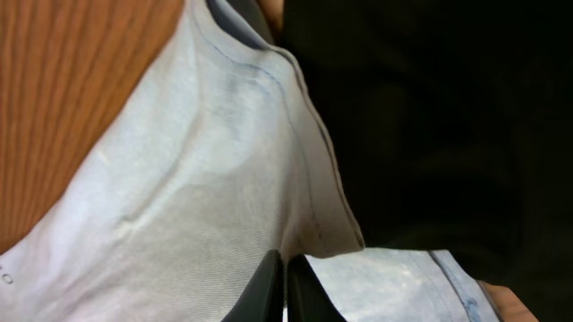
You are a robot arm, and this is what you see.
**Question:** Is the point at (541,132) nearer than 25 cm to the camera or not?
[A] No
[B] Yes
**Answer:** B

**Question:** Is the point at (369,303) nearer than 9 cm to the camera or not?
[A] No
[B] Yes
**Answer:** A

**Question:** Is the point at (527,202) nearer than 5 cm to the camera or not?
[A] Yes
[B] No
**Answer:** B

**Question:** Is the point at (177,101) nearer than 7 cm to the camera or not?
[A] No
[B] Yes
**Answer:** A

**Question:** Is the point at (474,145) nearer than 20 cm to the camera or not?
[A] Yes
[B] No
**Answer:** A

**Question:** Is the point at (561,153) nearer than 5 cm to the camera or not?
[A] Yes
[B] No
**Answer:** B

